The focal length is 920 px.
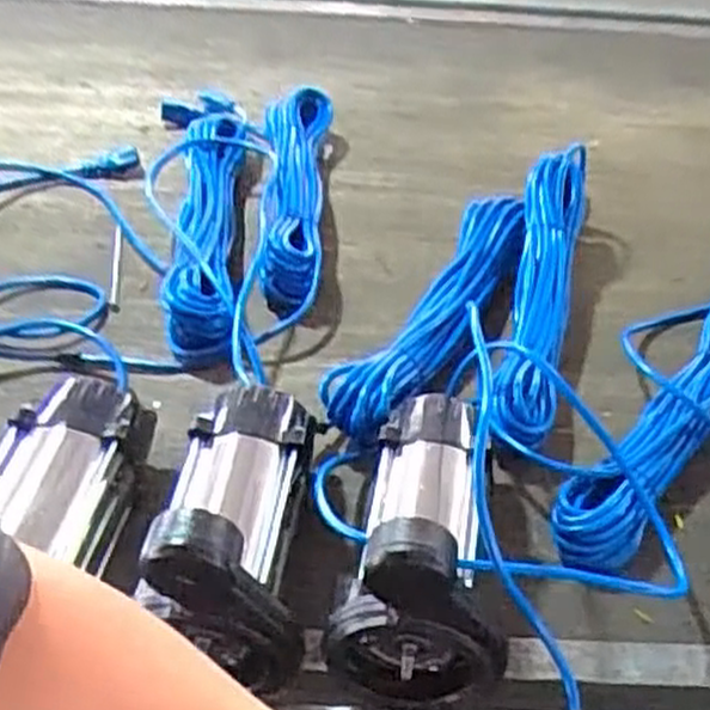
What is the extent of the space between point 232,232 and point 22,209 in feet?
0.912

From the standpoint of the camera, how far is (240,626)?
0.579 metres

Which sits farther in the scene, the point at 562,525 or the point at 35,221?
the point at 35,221

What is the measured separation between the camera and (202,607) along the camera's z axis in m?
0.571

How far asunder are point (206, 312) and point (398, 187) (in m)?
0.337

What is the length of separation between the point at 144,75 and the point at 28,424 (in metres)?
0.672

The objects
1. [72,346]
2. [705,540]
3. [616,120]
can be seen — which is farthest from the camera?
[616,120]

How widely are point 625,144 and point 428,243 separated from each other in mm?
342

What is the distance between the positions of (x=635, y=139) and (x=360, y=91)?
39.3 cm

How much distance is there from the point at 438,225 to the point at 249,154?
0.229m

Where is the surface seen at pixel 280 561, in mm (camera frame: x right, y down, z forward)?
(-60, 168, 744)

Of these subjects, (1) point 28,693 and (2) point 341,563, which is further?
(2) point 341,563

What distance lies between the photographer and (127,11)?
149.1 centimetres

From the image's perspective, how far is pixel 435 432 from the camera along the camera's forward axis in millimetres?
710

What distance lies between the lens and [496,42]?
137.0cm

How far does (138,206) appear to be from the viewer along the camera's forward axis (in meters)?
1.095

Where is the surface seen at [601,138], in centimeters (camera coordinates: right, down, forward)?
(32.1, -27.6, 121.2)

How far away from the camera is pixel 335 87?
1387mm

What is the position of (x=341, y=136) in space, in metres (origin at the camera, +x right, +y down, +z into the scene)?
(-0.011, -0.260, 1.197)

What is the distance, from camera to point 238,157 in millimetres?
1120

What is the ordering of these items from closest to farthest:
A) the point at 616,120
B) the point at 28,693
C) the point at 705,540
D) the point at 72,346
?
1. the point at 28,693
2. the point at 705,540
3. the point at 72,346
4. the point at 616,120

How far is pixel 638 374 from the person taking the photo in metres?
0.853

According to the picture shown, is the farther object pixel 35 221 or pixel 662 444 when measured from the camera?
pixel 35 221
